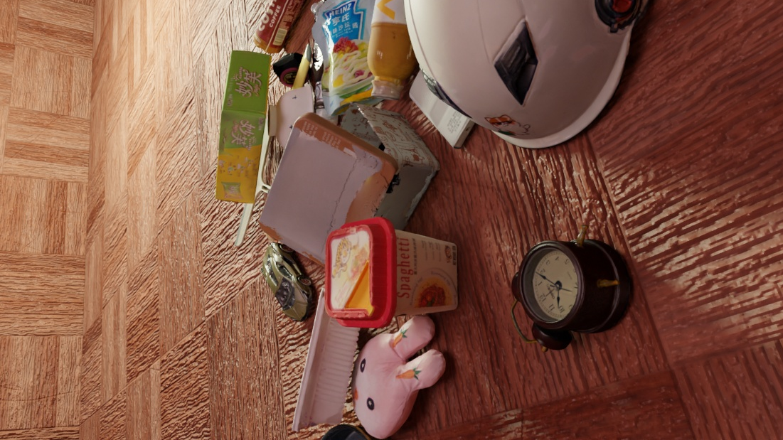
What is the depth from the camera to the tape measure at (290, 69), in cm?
109.4
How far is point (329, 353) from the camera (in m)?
0.803
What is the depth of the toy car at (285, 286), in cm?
104.8
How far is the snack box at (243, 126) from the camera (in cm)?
108.8
